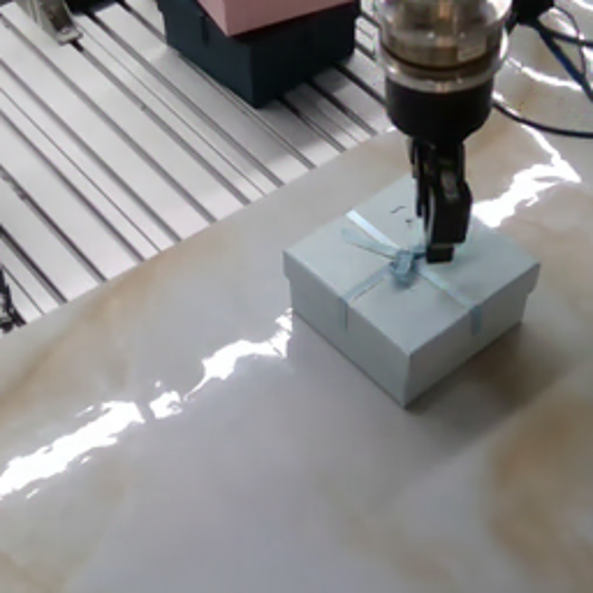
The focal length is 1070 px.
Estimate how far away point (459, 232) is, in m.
0.776
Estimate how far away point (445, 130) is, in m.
0.731
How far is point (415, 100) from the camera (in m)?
0.716
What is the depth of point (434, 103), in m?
0.714
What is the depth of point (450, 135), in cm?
73.4
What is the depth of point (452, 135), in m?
0.734
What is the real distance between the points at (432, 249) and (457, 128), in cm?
11.7
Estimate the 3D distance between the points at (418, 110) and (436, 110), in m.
0.013
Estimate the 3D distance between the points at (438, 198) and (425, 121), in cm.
5.2
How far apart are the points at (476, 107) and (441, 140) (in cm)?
3.2
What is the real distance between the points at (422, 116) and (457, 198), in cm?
6.0
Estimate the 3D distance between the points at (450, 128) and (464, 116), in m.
0.012
